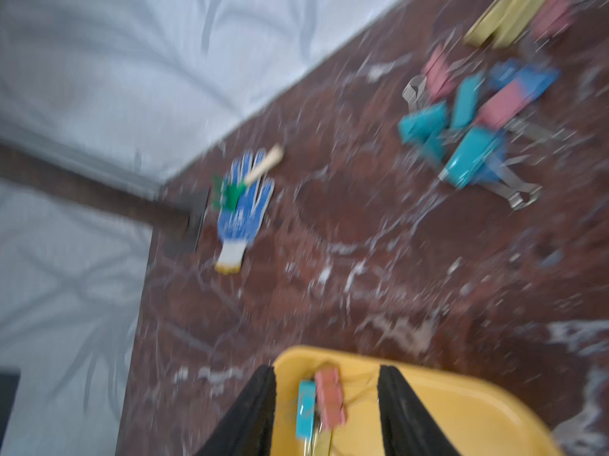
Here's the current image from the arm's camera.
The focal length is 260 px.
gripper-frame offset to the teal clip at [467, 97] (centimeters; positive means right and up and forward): [14.6, 8.3, 23.8]
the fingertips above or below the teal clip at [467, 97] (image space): below
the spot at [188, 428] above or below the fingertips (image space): below
